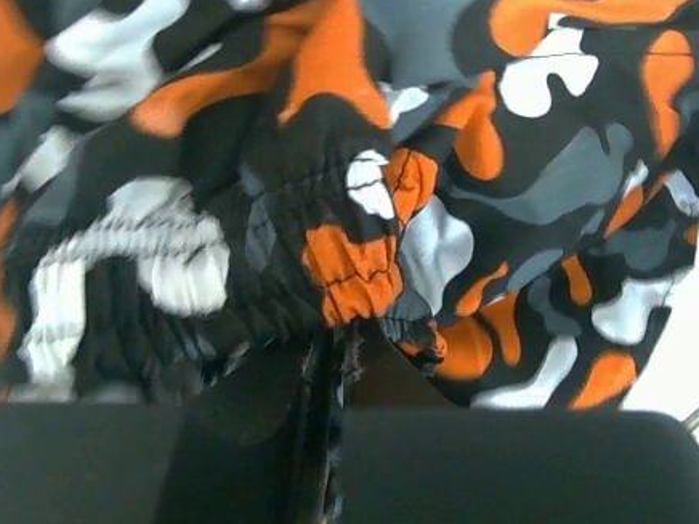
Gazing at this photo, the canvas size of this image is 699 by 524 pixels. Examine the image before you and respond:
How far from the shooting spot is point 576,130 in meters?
0.158

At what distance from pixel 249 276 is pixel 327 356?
2.0 cm

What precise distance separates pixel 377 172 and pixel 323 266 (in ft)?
0.062

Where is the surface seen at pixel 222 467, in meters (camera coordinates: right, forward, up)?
(-0.009, 0.044, -0.014)

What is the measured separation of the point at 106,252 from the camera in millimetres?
110

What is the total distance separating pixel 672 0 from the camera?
0.486 feet

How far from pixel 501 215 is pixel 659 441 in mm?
130

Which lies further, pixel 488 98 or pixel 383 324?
pixel 488 98

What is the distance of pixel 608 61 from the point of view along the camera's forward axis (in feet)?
0.510

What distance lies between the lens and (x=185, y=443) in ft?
0.120

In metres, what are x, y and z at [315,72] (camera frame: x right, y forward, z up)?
(-0.006, 0.115, 0.035)

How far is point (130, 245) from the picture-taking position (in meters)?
0.110

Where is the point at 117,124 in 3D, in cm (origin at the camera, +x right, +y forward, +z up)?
(-4.2, 11.5, 2.5)

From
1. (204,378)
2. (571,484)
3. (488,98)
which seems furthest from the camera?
(488,98)

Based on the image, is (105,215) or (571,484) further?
(105,215)

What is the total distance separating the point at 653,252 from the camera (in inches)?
8.38

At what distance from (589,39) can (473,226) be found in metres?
0.054

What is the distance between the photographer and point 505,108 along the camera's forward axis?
0.481 ft

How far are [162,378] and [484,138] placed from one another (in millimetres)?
89

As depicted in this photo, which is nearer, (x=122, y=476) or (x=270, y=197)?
(x=122, y=476)

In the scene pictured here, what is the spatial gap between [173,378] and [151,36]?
65 millimetres

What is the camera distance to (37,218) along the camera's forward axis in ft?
0.373

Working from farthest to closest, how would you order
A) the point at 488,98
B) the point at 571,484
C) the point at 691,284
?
1. the point at 691,284
2. the point at 488,98
3. the point at 571,484
